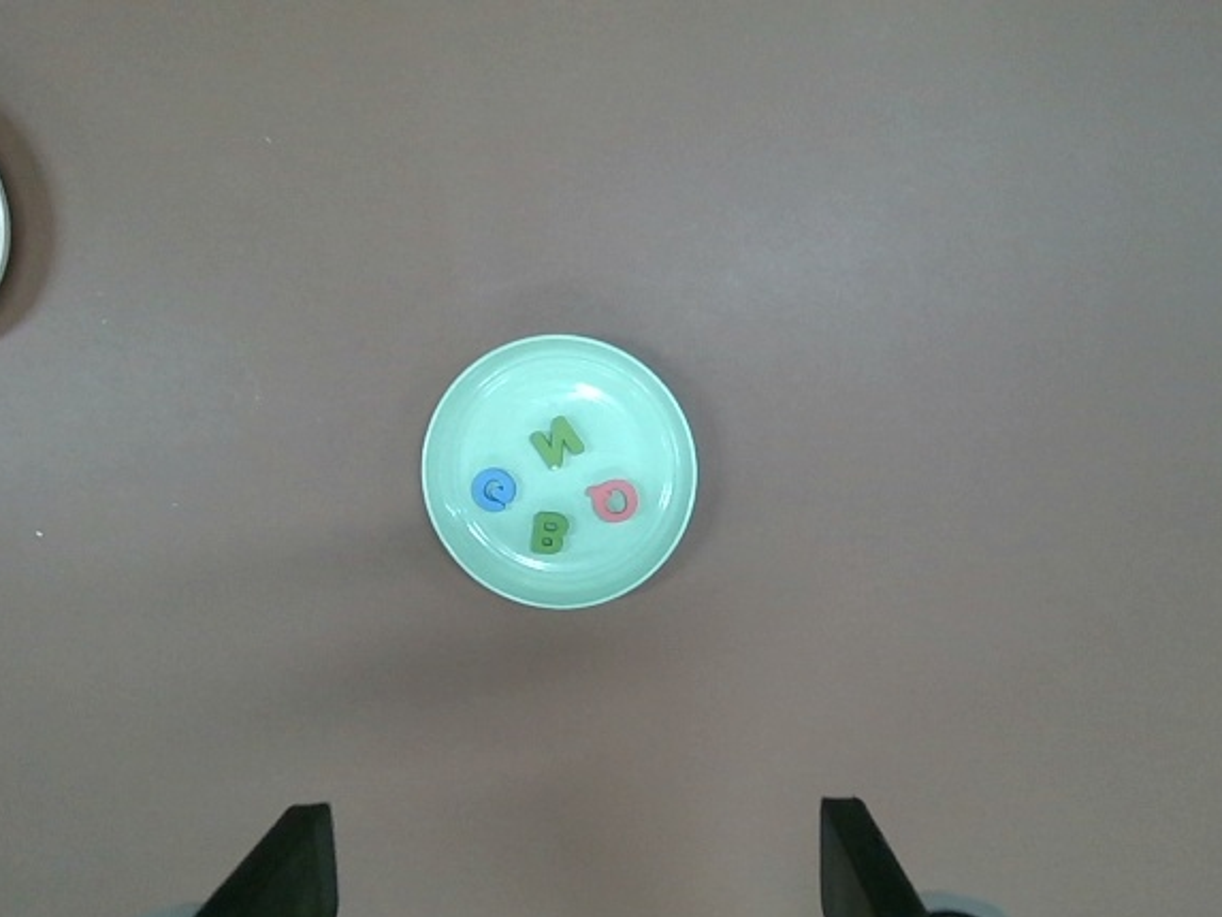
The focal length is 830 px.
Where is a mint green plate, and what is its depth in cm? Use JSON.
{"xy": [557, 446], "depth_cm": 61.2}
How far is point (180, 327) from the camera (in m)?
0.61
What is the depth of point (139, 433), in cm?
62.6
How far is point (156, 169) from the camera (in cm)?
59.2
